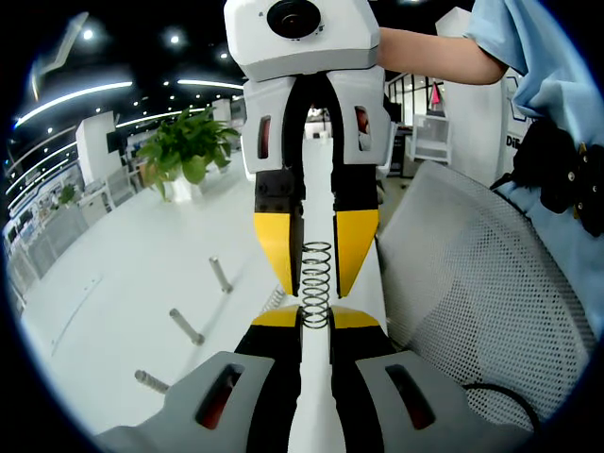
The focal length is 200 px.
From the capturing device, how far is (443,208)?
20.4 cm

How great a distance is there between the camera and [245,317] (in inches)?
8.38

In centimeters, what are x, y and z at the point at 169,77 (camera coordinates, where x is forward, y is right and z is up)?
(284.0, -326.1, 328.6)

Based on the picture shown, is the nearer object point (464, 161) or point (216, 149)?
point (216, 149)

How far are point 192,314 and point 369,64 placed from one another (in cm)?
31.0

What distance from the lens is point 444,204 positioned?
203mm

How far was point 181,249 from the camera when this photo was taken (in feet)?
1.120

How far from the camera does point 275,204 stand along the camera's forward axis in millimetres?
99

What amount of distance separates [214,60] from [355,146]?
503.8 cm

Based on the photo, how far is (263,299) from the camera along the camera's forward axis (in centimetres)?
23.7

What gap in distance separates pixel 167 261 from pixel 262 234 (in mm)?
334

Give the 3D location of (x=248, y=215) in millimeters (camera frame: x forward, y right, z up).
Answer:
(448, -143, 10)

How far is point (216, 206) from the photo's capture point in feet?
1.689

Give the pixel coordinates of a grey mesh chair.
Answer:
[472,284]

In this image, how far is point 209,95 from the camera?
459.3 centimetres

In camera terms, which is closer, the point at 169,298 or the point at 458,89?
the point at 169,298

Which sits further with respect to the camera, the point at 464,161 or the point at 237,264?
the point at 464,161

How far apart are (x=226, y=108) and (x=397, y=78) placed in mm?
5121

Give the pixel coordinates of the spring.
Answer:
[316, 284]
